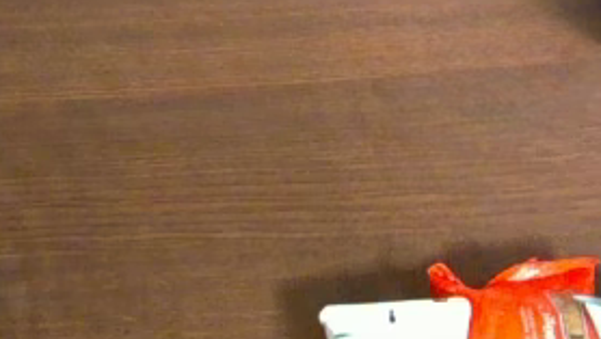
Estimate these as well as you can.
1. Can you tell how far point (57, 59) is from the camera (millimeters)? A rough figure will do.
Approx. 469 millimeters
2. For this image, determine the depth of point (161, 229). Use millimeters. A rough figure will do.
Approx. 430 millimeters
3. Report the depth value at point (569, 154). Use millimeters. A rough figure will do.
Approx. 473 millimeters
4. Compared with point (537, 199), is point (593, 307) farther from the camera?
No
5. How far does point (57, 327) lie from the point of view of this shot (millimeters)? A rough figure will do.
Approx. 401 millimeters
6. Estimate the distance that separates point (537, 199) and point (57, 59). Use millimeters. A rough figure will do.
Approx. 320 millimeters
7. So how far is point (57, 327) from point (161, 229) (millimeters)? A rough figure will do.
Approx. 88 millimeters
